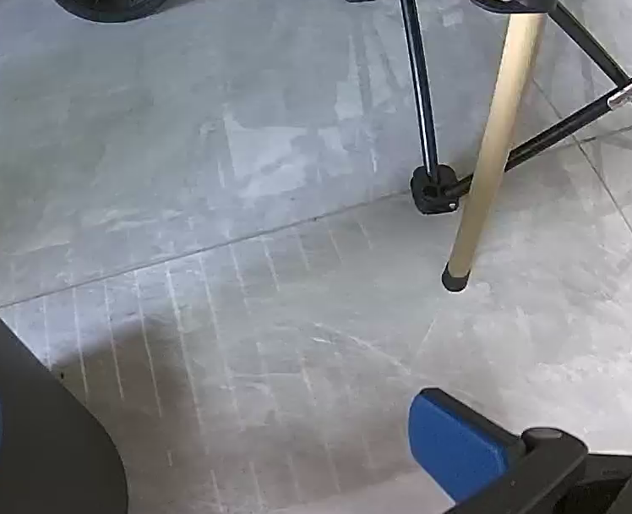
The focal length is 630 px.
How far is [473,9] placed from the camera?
72.4cm

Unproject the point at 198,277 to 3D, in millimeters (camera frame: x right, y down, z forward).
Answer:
(-103, 18, 546)

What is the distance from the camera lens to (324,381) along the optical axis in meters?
0.50

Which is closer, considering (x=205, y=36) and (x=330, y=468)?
(x=330, y=468)

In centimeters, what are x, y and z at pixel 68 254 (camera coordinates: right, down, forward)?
(-23.2, -0.1, 55.9)

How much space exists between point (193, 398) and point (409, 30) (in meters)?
0.38

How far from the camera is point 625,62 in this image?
2.257 feet

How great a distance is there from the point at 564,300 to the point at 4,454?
46.7 cm

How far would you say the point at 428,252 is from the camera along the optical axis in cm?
55.8

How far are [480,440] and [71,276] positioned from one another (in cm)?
51.3

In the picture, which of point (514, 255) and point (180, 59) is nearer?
point (514, 255)

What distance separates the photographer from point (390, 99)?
64.8 cm

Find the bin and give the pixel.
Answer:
(2,380)

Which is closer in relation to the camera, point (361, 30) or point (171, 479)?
point (171, 479)

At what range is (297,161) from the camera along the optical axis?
60.9cm

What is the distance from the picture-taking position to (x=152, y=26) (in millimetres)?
714

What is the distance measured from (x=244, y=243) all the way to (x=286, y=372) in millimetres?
128

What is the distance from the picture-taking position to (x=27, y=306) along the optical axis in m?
0.53
